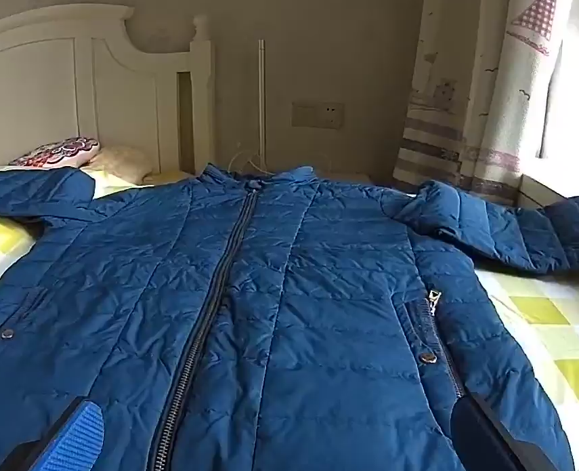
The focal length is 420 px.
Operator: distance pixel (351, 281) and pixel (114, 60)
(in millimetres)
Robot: approx 1309 millimetres
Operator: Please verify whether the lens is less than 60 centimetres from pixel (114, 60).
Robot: no
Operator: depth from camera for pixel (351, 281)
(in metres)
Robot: Roughly 0.386 metres from the viewpoint.
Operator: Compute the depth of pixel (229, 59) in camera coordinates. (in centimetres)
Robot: About 132.8 centimetres from the camera.
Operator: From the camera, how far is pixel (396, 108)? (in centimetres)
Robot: I'd estimate 136.2 centimetres.
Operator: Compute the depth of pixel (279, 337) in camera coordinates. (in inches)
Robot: Pixel (279, 337) sits about 11.8 inches away.
